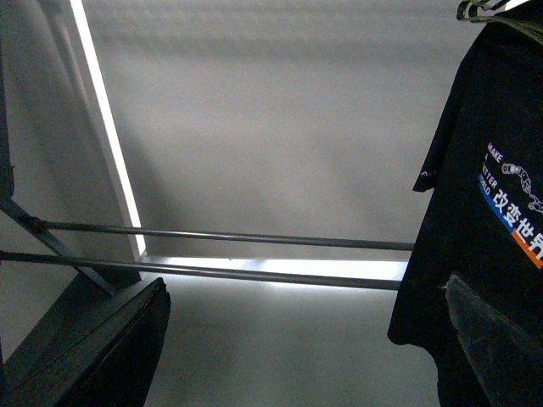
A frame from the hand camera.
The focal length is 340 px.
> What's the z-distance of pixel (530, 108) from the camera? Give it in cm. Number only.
47
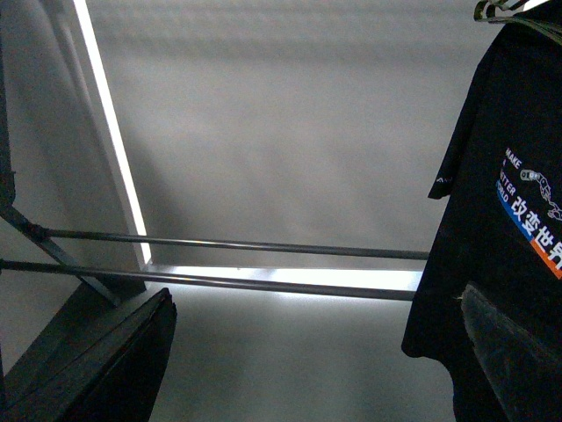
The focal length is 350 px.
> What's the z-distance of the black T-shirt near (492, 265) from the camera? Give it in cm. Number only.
61
